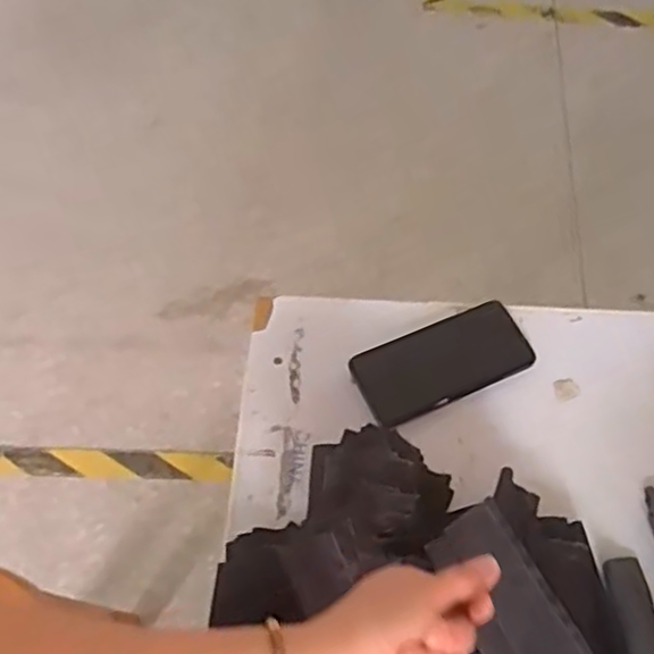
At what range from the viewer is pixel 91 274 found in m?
1.796

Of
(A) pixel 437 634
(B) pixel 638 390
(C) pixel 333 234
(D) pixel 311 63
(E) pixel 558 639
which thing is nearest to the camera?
(A) pixel 437 634

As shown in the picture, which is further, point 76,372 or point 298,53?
point 298,53

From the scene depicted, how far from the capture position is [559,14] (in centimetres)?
219.6

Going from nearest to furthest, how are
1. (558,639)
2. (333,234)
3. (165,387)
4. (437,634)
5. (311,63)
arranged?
(437,634) → (558,639) → (165,387) → (333,234) → (311,63)

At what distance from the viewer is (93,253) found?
183.7 cm

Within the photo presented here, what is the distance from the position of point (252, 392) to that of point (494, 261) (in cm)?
115.2

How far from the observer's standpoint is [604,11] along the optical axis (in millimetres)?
2196

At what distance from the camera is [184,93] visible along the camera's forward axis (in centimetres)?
206.5

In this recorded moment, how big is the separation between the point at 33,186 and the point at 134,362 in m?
0.585

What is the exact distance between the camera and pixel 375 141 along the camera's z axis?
75.90 inches

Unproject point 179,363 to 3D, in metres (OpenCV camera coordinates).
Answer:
(-0.298, 0.082, 1.652)

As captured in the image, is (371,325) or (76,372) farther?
(76,372)

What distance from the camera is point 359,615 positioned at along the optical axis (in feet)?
1.352

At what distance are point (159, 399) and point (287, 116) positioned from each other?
2.667 ft

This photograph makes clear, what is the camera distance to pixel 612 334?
72.7 centimetres

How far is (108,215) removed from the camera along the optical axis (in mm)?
1897

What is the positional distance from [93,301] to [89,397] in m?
0.234

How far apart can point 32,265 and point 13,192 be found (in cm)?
24.7

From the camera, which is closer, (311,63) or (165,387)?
(165,387)

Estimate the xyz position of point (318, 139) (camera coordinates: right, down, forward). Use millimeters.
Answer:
(-12, -449, 1947)

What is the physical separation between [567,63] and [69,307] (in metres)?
1.415

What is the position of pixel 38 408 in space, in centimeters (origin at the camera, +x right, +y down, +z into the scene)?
(-56.2, 16.7, 160.0)
